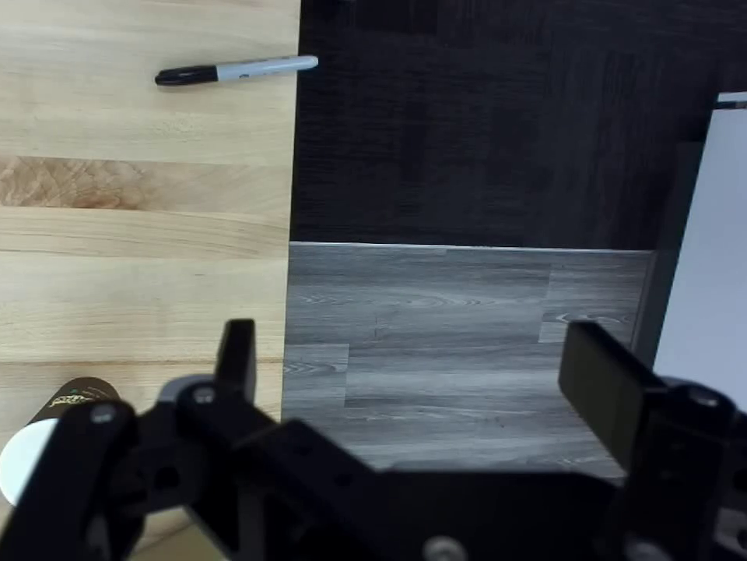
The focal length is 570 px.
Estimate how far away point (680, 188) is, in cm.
158.9
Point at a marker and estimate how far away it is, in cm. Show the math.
Location: (233, 71)
Endpoints: (155, 79), (317, 62)
Size in pixels = √((317 − 155)² + (79 − 62)²) = 163 px
True size ≈ 13.7 cm
Depth = focal length × true size ÷ size in pixels = 570 × 13.7 ÷ 163 = 47.9 cm
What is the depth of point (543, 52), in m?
1.429
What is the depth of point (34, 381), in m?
0.538
